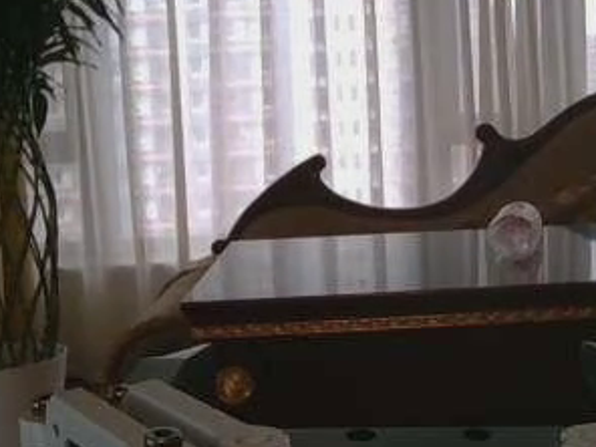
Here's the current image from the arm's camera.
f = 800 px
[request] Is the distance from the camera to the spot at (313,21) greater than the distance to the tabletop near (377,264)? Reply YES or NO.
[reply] YES
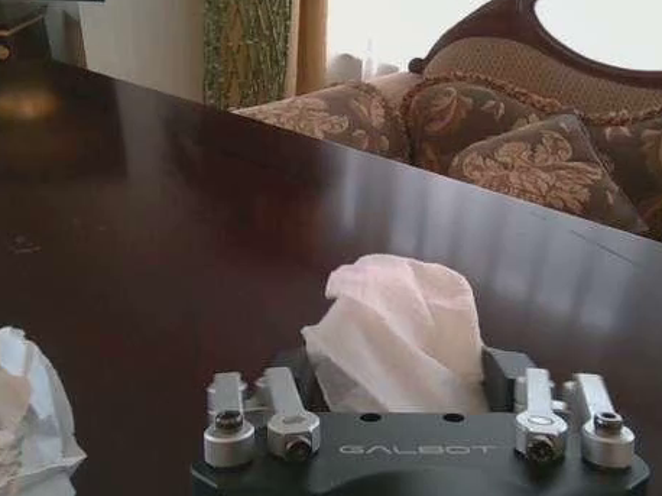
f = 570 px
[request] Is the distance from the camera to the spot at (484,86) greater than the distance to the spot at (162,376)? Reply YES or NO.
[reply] YES
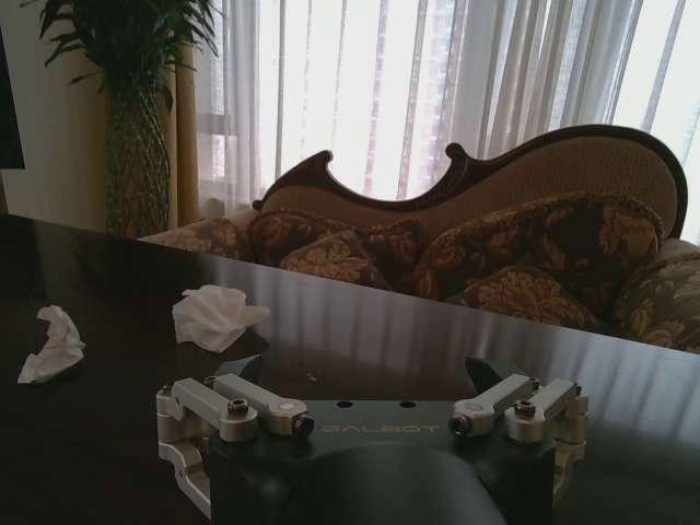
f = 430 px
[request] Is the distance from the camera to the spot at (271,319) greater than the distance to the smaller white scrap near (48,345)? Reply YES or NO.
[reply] YES
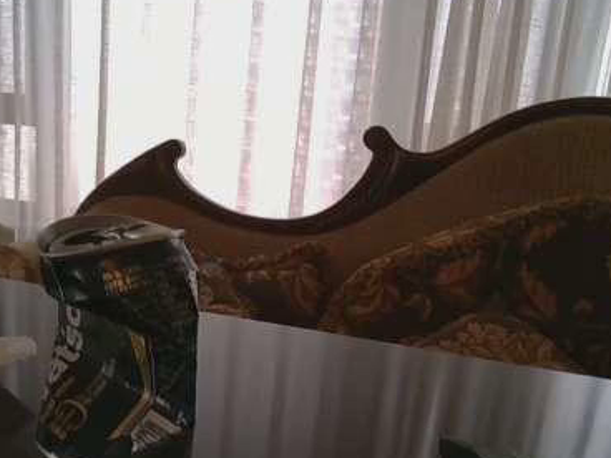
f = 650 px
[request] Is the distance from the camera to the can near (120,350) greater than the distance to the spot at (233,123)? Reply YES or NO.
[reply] NO
